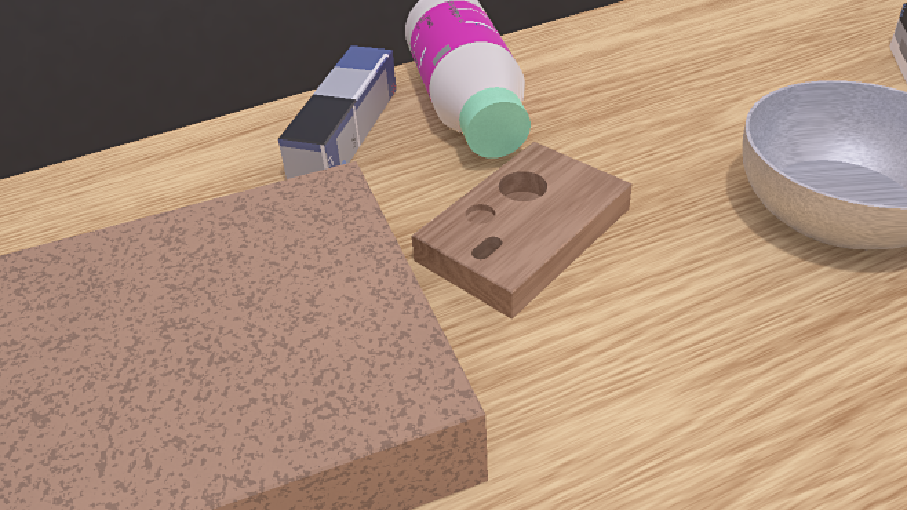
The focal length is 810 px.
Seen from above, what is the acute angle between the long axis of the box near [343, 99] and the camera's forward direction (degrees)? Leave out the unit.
19
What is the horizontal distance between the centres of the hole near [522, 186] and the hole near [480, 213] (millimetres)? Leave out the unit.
25
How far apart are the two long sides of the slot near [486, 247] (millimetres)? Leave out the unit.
7
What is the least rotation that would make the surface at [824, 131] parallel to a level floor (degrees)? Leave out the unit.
58
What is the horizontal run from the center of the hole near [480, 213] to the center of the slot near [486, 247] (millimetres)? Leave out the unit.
21
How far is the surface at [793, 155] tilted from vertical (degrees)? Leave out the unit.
46
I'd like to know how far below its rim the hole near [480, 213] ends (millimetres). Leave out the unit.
3
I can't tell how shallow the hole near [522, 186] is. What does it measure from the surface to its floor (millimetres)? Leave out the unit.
11
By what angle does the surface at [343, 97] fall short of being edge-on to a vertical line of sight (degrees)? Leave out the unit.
90
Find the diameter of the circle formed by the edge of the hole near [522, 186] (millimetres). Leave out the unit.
21
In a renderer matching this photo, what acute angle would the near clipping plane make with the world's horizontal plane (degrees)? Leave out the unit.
47
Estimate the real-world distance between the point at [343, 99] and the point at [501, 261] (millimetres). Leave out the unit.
125
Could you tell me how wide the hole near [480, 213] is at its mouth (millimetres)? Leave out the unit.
13
